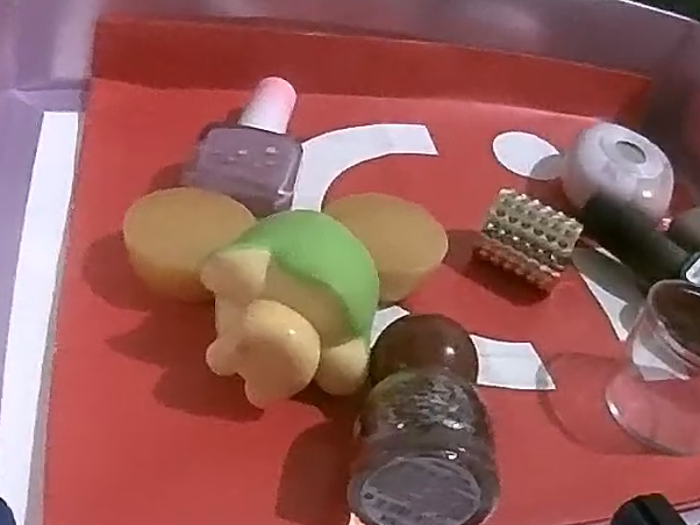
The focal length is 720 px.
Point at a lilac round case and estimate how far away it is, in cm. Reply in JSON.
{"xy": [618, 170], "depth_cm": 25.0}
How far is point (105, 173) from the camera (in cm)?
23.2
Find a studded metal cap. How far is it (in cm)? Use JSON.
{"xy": [530, 239], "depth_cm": 21.8}
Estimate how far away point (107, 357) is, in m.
0.175
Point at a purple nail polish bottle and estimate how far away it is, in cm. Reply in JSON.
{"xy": [251, 152], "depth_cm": 22.0}
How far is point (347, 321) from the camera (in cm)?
16.0
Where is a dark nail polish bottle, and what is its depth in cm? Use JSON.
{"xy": [664, 251], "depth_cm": 22.3}
